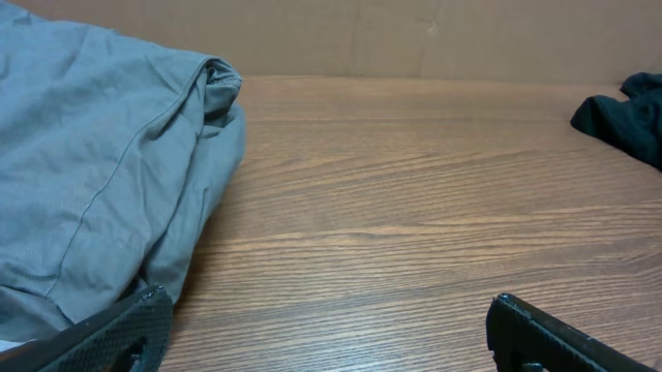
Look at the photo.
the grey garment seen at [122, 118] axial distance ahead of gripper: 0.133 m.
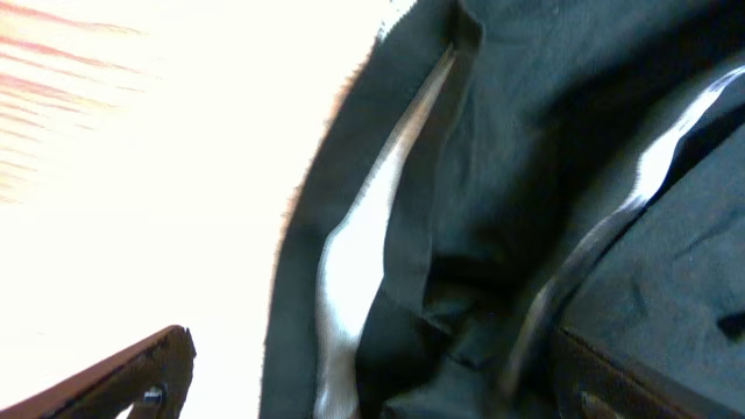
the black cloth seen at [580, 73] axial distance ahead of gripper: 0.122 m.
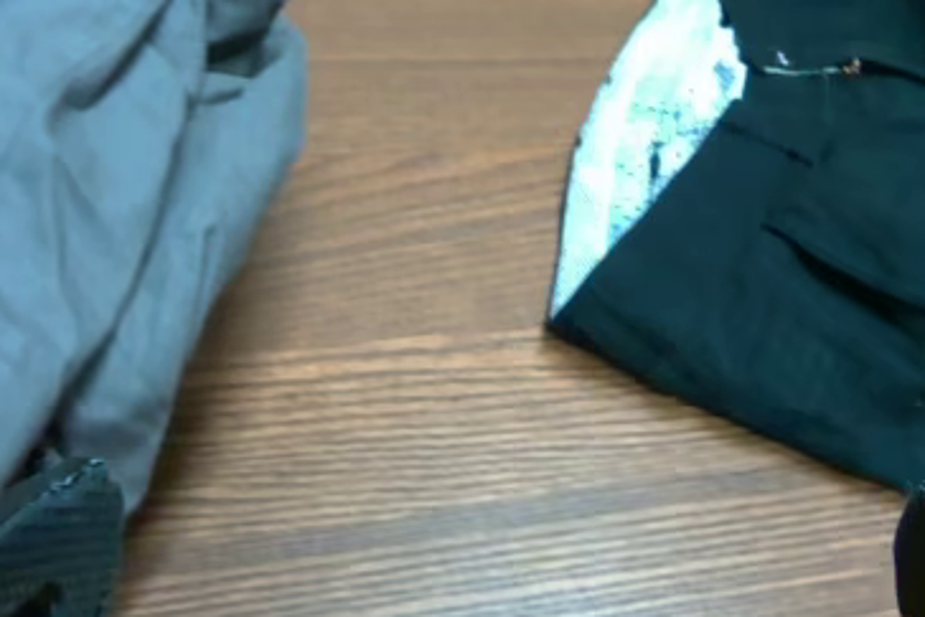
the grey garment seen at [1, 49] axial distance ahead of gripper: 0.136 m.
